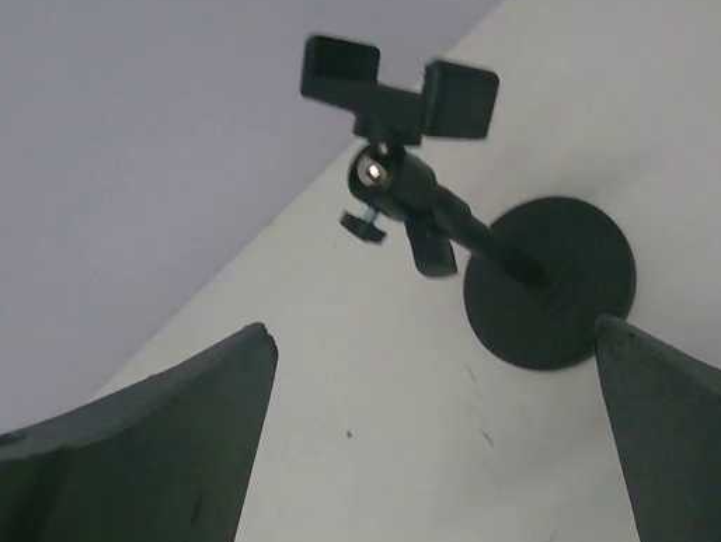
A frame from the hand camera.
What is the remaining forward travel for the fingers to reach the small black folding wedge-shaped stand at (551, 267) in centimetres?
13.2 centimeters

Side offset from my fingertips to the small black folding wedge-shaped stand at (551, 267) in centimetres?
right by 7.0 centimeters

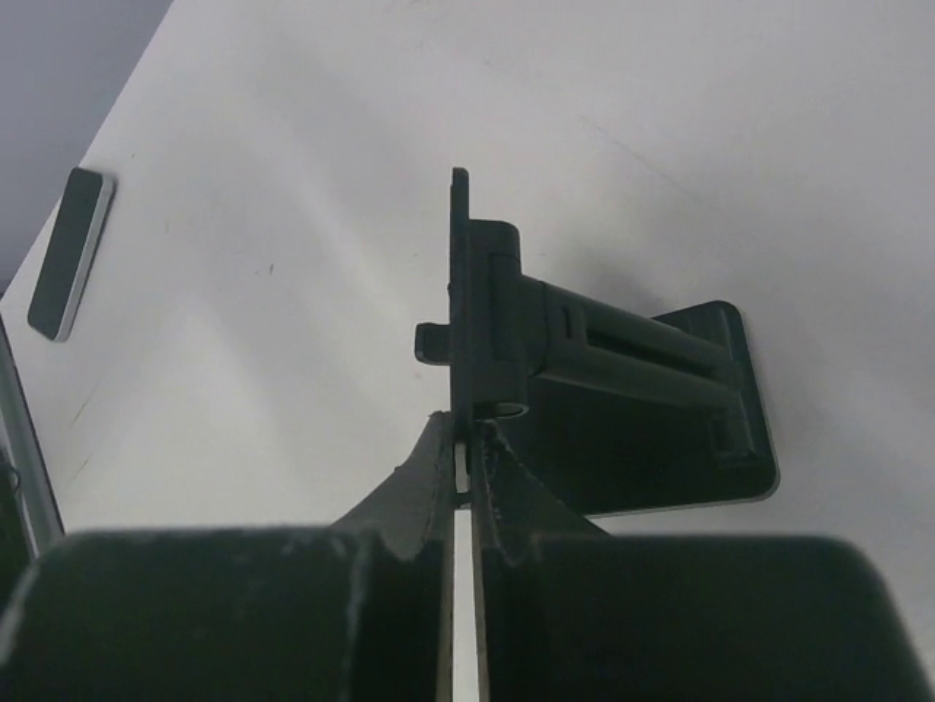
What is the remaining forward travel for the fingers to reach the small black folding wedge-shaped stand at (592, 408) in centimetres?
4.5 centimeters

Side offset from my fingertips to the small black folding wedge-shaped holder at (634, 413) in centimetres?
right by 6.3 centimeters

